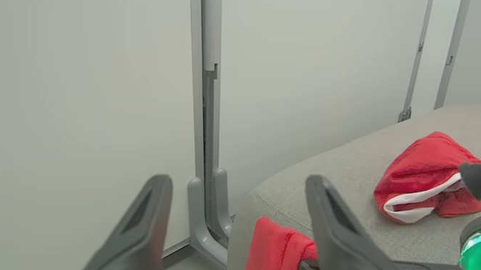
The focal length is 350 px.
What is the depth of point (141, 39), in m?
0.630
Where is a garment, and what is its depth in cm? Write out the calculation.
Position in the image: (421, 187)
Edges: (420, 139), (434, 210)
Size in the image = sqrt((434 - 420)^2 + (210 - 139)^2) = 72 px
Physical size: about 10.2 cm
Depth = focal length * physical size / size in the image = 350 * 10.2 / 72 = 49.6 cm
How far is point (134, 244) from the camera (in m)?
0.080
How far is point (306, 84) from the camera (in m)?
1.012
